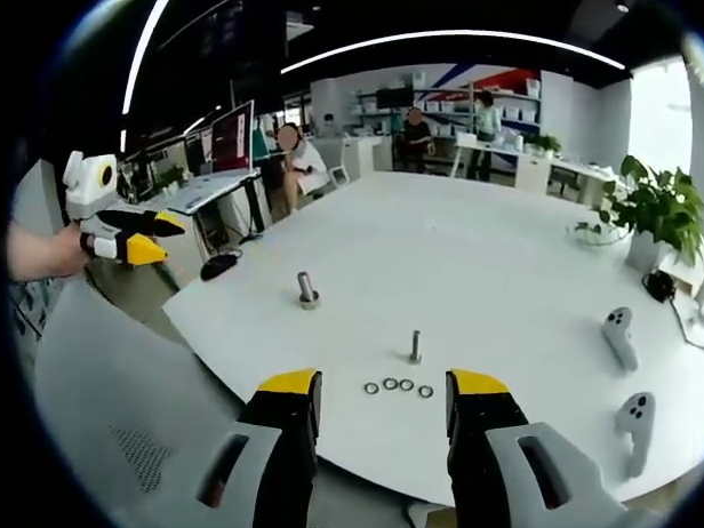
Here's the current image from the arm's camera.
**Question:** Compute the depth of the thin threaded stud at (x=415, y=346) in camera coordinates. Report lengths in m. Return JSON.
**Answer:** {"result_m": 0.281}

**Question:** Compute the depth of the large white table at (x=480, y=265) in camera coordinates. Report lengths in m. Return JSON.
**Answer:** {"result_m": 0.455}

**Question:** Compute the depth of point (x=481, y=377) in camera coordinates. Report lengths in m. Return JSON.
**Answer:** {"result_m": 0.086}

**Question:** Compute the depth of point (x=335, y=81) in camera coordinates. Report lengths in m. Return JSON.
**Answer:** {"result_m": 5.071}

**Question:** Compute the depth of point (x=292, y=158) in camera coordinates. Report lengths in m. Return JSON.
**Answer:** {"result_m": 2.189}

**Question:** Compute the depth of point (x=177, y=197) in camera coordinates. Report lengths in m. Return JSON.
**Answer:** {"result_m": 0.796}

